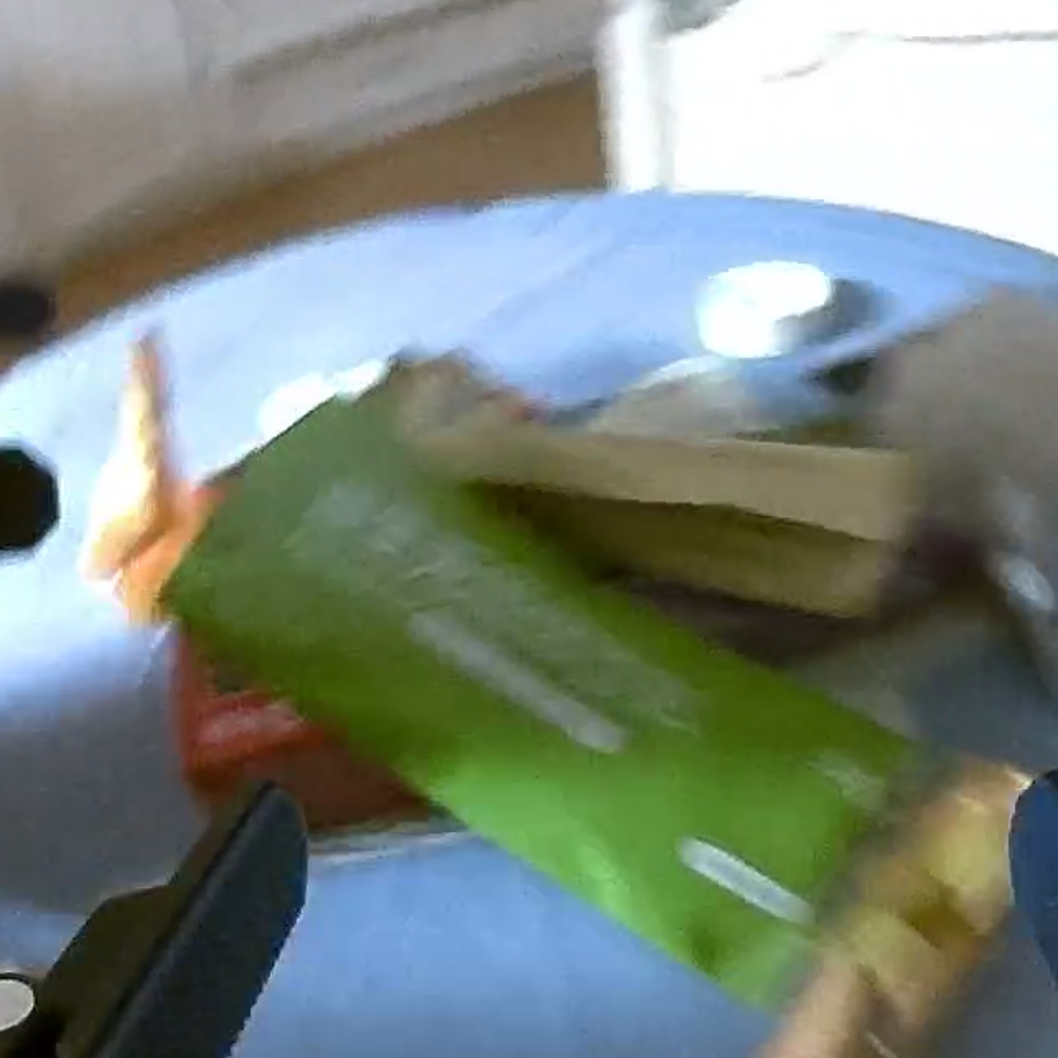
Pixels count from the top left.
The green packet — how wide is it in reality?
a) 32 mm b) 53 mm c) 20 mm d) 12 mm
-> b
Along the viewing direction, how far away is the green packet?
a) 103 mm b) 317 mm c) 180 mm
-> c
